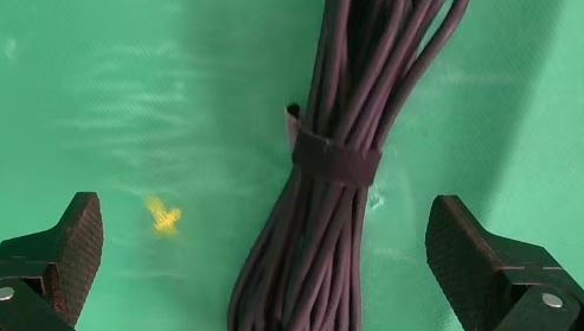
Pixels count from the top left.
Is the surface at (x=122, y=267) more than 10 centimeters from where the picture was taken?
yep
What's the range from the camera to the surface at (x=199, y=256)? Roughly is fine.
0.18 meters
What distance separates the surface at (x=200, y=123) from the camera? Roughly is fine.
0.17 meters
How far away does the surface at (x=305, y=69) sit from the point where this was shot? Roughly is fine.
0.17 meters
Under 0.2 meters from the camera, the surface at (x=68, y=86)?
yep
